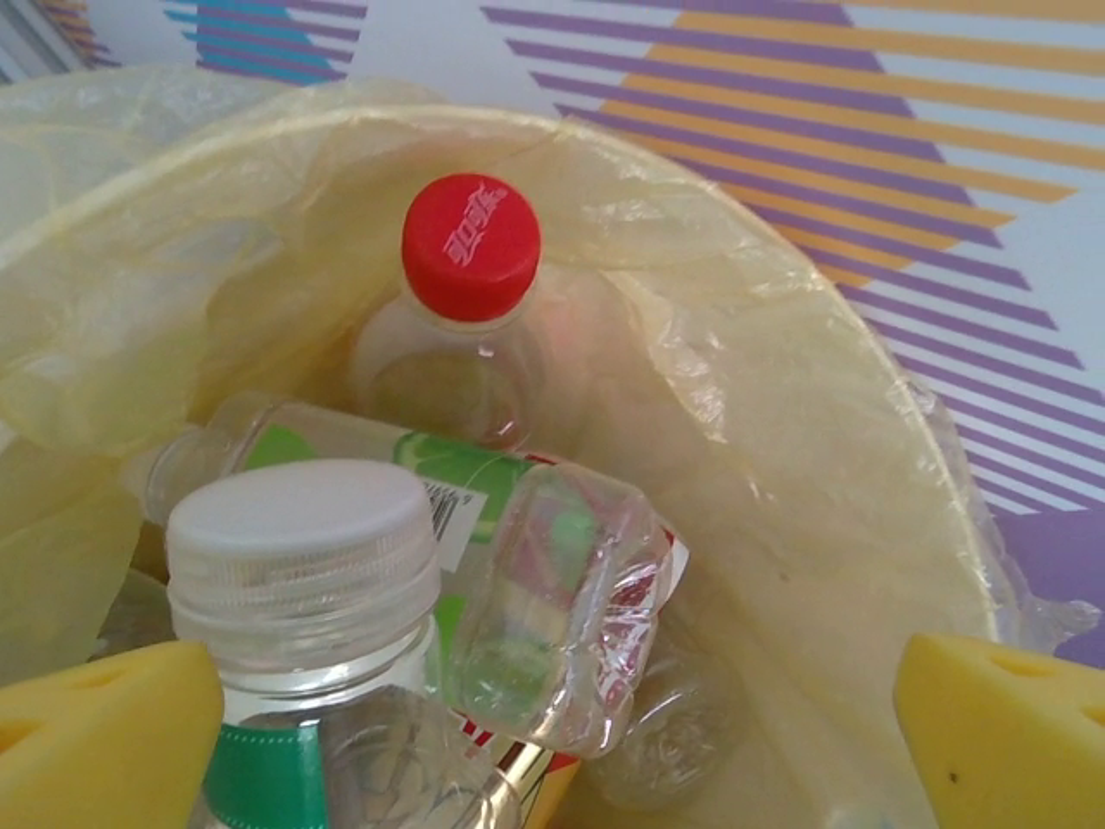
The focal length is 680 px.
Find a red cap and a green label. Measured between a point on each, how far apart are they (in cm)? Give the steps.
Red cap: pixel (470, 228), depth ≈ 14.1 cm
Green label: pixel (263, 784), depth ≈ 10.9 cm
Gap in the image plane ≈ 10.3 cm
Depth gap = 14.1 - 10.9 = 3.2 cm
Total distance = √(gap in the image plane² + depth gap²) = √(10.3² + 3.2²) = 10.8 cm
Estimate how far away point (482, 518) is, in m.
0.148
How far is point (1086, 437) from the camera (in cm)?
17.6
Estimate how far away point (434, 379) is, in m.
0.206
